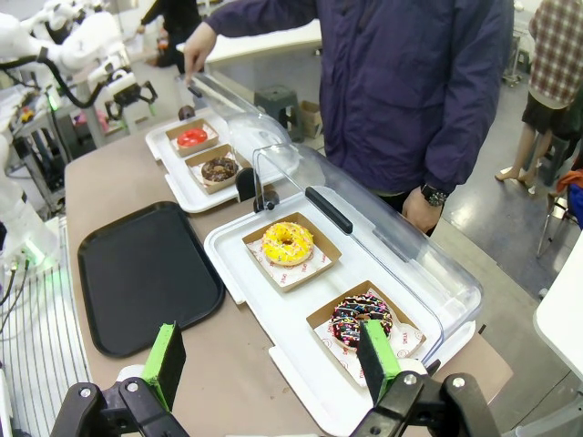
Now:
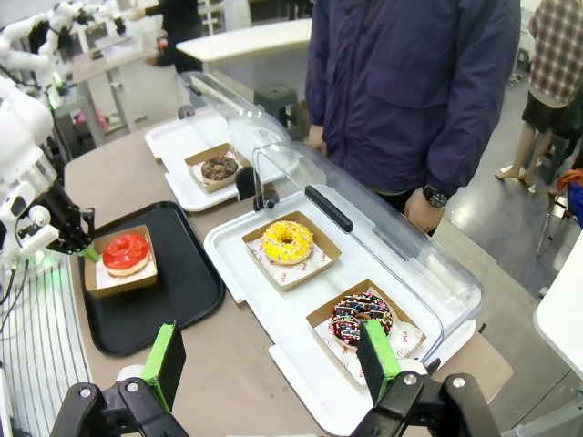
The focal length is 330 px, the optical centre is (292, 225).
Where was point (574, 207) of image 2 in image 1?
[574, 208]
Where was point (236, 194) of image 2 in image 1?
[236, 195]
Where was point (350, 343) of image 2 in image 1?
[350, 344]
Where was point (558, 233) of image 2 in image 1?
[558, 234]
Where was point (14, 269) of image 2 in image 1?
[14, 270]
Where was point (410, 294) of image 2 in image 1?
[410, 295]
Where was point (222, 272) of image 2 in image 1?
[222, 273]
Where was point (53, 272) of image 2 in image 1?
[53, 273]
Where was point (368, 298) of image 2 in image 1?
[368, 299]
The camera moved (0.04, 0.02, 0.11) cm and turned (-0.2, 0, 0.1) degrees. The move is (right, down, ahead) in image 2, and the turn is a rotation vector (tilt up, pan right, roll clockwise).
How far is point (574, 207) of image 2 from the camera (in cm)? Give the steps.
Match in image 1: (574, 208)
Lens distortion: too large to triangulate
Depth ≈ 146.1 cm
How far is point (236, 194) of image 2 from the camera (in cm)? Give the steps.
Match in image 1: (236, 195)
Lens distortion: small
Without the rotation = (236, 195) rotated by (0.2, 0, -0.1) degrees = (236, 194)
Shift in x = 236 − 236 = 0 px, too small to triangulate
Depth ≈ 72.2 cm
